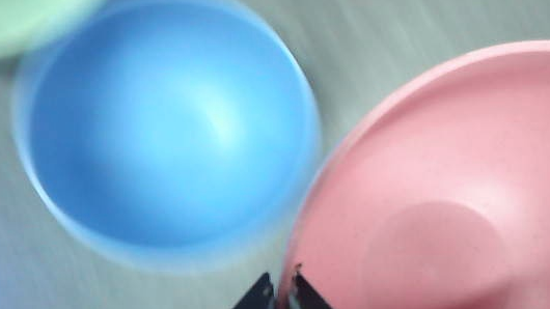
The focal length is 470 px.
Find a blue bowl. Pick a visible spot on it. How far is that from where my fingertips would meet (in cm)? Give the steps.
Where the fingertips would meet: pixel (280, 285), depth ≈ 13.4 cm
Blue bowl: pixel (167, 137), depth ≈ 29.8 cm
Ahead = object depth − fingertip depth = 29.8 − 13.4 = 16.4 cm
Right of the fingertips ≈ -7.2 cm
Down from the fingertips ≈ -6.3 cm
Straight-line distance = √(ahead² + right² + down²) = √(16.4² + (-7.2)² + (-6.3)²) = 19.0 cm
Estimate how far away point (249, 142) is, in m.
0.30
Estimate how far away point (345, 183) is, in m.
0.15
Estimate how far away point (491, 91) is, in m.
0.14
